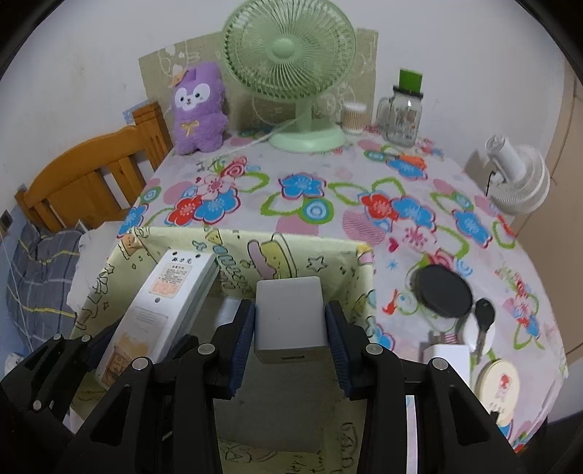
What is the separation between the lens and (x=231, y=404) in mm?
149

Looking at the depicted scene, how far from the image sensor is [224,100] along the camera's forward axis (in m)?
0.45

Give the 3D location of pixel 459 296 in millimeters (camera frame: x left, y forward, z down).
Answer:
(-182, 186, 50)

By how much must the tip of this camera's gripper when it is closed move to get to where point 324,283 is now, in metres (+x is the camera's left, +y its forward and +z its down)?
(-0.024, 0.030, -0.012)

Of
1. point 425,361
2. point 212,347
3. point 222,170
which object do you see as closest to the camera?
point 212,347

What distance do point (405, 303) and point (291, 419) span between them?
0.514 feet

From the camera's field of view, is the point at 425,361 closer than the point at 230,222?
Yes

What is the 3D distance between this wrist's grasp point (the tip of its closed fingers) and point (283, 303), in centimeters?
1.3

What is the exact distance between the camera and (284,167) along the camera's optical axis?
376 millimetres

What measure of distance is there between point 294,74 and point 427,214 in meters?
0.29

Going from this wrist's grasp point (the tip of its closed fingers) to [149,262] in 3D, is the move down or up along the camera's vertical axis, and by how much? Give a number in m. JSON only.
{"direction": "up", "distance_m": 0.025}

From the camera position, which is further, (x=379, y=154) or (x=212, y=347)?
(x=379, y=154)

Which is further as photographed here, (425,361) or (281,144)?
(281,144)

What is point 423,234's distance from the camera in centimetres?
26.2

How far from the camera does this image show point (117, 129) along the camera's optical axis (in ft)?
1.44

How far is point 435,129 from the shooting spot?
51.8 centimetres

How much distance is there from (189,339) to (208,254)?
0.06m

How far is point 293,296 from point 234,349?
0.05 metres

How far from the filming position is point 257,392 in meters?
0.16

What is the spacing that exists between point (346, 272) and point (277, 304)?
5.4 centimetres

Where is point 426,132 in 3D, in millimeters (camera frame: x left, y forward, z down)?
(-424, 530, -362)

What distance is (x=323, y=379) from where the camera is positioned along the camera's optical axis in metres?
0.16

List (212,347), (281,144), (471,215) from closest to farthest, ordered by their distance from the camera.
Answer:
(212,347), (471,215), (281,144)

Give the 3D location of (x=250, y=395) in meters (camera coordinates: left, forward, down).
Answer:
(0.033, 0.155, 0.121)

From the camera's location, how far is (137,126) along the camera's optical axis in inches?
16.36

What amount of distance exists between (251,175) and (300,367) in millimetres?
306

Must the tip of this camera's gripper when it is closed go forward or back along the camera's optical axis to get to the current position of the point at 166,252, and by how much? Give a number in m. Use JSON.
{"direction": "forward", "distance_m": 0.030}
